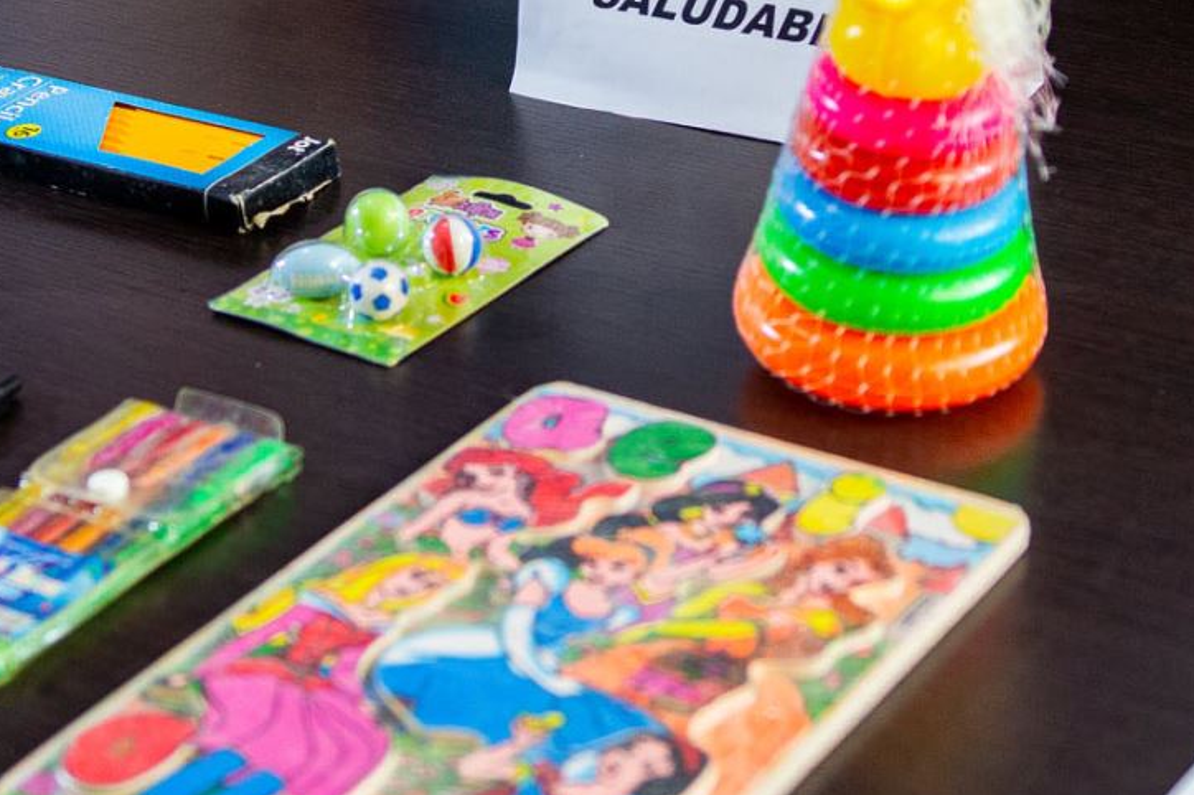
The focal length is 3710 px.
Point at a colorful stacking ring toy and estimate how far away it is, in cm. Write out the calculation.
Pixel: (888, 352)
Opposite edges: (739, 333), (1033, 360)
Size in the image = sqrt((1033 - 739)^2 + (360 - 333)^2) = 295 px
Physical size: about 9.8 cm
Depth = focal length * physical size / size in the image = 3710 * 9.8 / 295 = 123.2 cm
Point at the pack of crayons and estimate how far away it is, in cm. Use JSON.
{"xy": [71, 536], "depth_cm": 116.6}
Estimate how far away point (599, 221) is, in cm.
137.6
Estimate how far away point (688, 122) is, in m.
1.467
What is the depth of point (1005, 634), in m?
1.126
